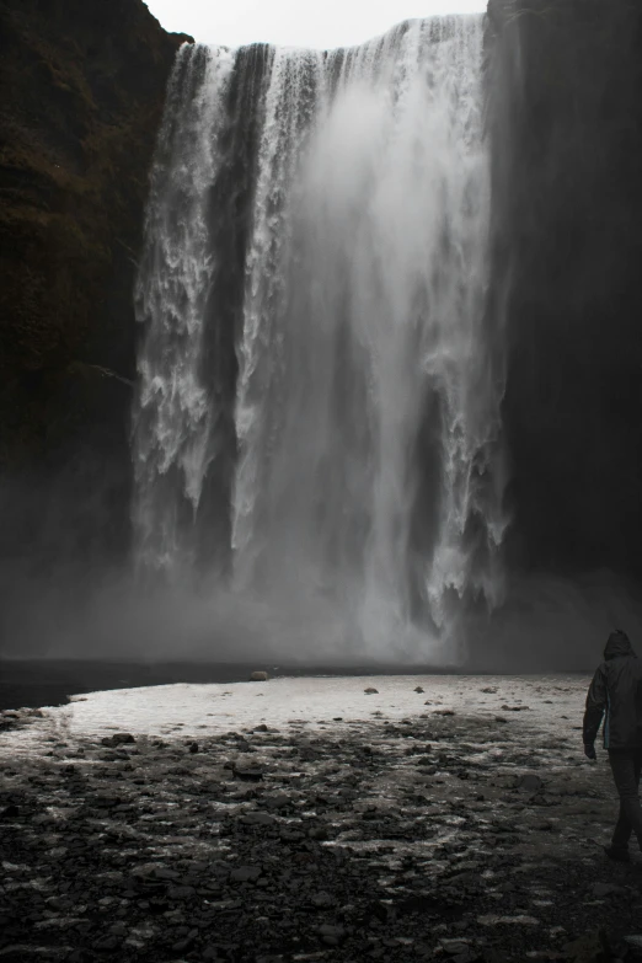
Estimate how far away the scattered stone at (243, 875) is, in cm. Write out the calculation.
Opposite edges: (229, 874), (261, 874)
Real size ≈ 18.8 cm
Size in the image = 261 − 229 = 32 px
Focal length ≈ 820 px
Distance = focal length × real size ÷ size in the image = 820 × 18.8 ÷ 32 = 481.8 cm
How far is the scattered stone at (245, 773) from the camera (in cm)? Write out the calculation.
Opposite edges: (232, 773), (263, 773)
Real size ≈ 28.8 cm
Size in the image = 263 − 232 = 31 px
Distance = focal length × real size ÷ size in the image = 820 × 28.8 ÷ 31 = 761.8 cm
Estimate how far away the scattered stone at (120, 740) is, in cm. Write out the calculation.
Opposite edges: (100, 743), (134, 737)
Real size ≈ 38.2 cm
Size in the image = √((134 − 100)² + (743 − 737)²) = 35 px
Distance = focal length × real size ÷ size in the image = 820 × 38.2 ÷ 35 = 895.0 cm
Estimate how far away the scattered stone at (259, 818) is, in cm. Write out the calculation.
Opposite edges: (238, 818), (274, 818)
Real size ≈ 26.6 cm
Size in the image = 274 − 238 = 36 px
Distance = focal length × real size ÷ size in the image = 820 × 26.6 ÷ 36 = 605.9 cm
